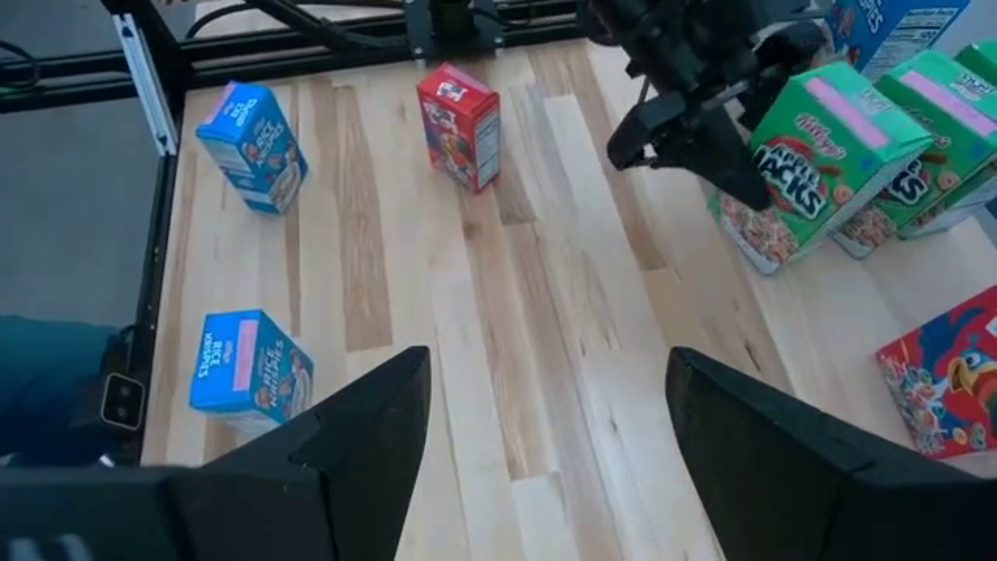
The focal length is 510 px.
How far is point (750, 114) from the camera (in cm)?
37.6
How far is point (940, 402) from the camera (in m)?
0.287
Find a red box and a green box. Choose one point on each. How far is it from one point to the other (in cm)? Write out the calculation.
Red box: at (458, 102), depth ≈ 48.5 cm
Green box: at (835, 139), depth ≈ 27.7 cm
Offset across the image ≈ 24.7 cm
Depth offset = 48.5 − 27.7 = 20.8 cm
Distance = √(offset across the image² + depth offset²) = √(24.7² + 20.8²) = 32.3 cm
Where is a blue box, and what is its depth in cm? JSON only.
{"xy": [251, 384], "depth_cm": 36.1}
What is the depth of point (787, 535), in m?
0.068
